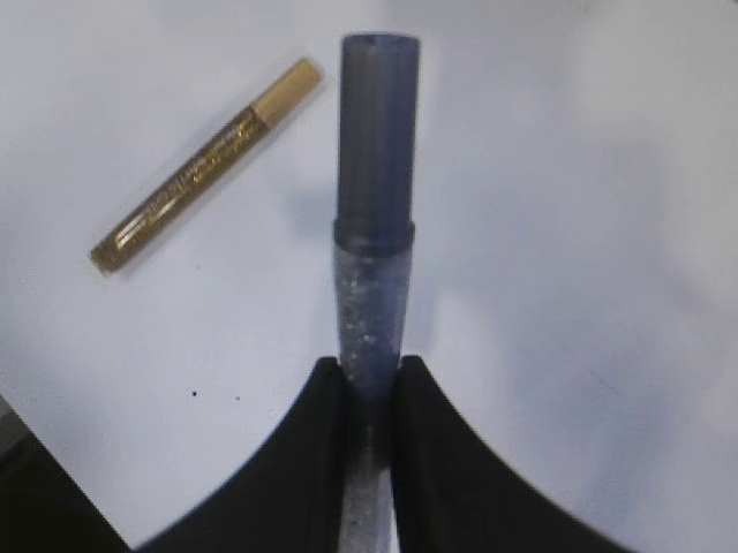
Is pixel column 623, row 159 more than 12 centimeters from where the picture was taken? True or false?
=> true
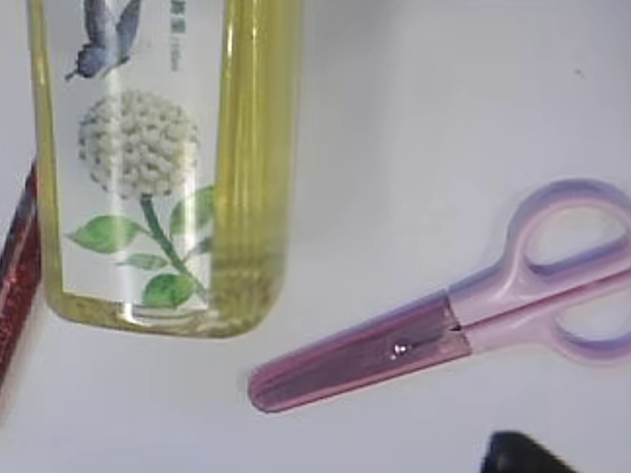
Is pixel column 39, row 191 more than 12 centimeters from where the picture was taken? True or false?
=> true
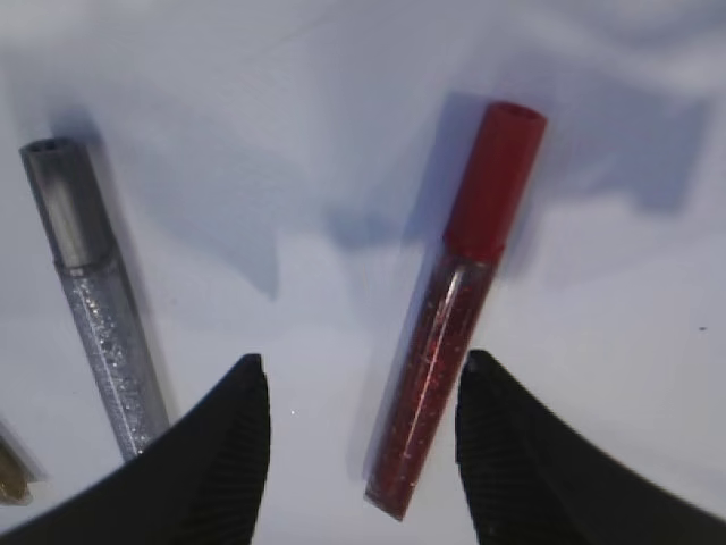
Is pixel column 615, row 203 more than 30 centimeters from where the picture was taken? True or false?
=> false
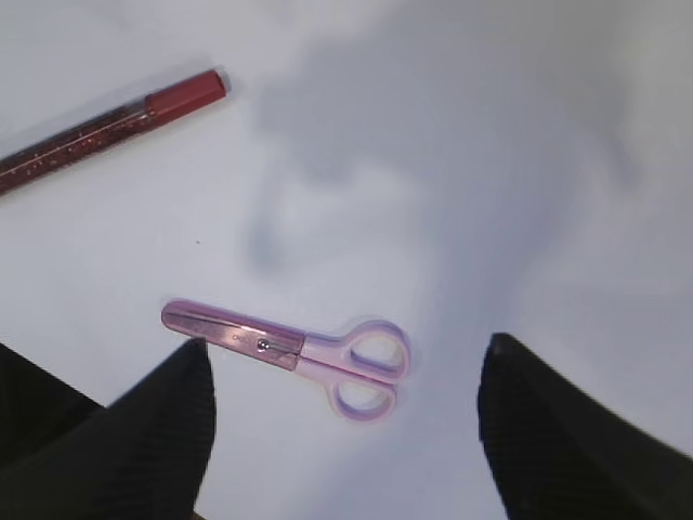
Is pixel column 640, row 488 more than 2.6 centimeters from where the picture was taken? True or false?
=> true
